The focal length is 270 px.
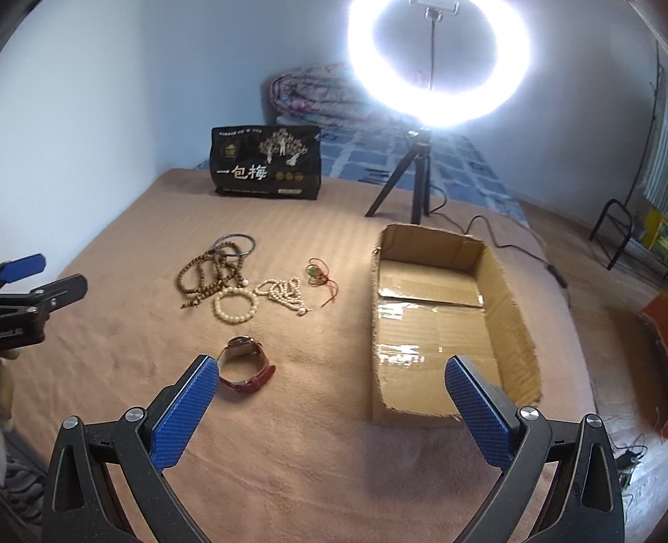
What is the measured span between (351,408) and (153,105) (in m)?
0.803

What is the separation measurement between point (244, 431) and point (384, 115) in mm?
1174

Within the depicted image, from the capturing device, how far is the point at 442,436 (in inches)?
8.63

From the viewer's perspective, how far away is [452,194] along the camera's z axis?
0.637m

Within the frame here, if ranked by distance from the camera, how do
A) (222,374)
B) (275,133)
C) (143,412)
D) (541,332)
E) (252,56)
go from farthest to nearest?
(252,56)
(275,133)
(541,332)
(222,374)
(143,412)

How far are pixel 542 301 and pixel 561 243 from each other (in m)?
1.246

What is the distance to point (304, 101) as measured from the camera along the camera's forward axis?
3.269ft

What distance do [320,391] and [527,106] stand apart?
1.820 meters

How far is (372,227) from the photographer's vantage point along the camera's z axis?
0.480 meters

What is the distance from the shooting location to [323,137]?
94.3 centimetres

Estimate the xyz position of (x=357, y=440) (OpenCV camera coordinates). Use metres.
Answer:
(0.022, 0.160, 0.218)

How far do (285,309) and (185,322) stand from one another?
0.136m

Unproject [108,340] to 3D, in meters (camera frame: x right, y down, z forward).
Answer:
(-0.315, 0.094, 0.267)

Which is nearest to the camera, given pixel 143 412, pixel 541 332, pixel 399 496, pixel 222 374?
pixel 143 412

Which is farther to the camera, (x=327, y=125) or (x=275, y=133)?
(x=327, y=125)

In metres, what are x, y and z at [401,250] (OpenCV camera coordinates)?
(0.100, -0.032, 0.390)

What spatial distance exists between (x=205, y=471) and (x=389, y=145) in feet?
3.444

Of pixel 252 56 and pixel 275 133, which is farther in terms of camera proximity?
pixel 252 56

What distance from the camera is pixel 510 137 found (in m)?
1.248

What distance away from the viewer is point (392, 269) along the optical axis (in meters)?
0.384

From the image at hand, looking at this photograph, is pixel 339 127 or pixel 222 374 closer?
pixel 222 374

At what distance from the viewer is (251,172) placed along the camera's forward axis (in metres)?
0.507

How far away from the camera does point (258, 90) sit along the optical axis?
0.962m
